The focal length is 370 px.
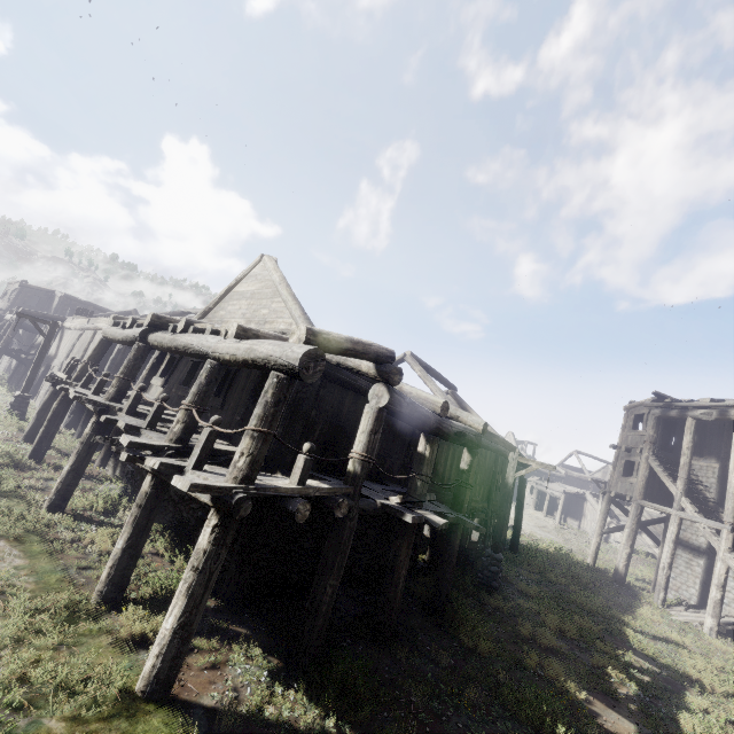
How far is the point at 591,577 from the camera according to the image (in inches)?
750

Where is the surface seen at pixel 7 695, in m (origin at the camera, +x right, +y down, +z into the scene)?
(-3.81, 3.48, 3.88)

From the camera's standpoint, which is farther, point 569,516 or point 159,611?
point 569,516

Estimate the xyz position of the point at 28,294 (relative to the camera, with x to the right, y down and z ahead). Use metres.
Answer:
(-29.58, -6.36, 32.03)

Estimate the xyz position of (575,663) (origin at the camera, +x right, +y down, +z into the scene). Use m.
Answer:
(5.18, 7.38, 9.14)

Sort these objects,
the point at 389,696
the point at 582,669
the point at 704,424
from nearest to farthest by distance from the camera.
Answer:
1. the point at 389,696
2. the point at 582,669
3. the point at 704,424

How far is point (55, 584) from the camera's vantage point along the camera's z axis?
6.24 m

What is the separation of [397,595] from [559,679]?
3945 mm

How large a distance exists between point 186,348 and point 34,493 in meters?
6.45

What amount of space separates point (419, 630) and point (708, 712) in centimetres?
705

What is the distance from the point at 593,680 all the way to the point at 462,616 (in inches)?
119

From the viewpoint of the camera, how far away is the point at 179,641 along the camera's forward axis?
15.5 feet

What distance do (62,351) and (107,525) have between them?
19788mm

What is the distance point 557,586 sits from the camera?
15422 millimetres

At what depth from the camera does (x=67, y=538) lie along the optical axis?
315 inches

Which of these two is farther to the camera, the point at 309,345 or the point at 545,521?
the point at 545,521

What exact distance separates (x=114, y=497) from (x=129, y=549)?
5.93 metres

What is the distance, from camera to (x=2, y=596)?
18.1 ft

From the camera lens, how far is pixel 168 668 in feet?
15.3

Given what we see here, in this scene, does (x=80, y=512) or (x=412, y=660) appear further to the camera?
(x=80, y=512)

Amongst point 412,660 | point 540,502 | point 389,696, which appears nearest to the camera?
point 389,696

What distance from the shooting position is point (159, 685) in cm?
461

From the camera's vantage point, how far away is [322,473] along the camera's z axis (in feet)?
29.3
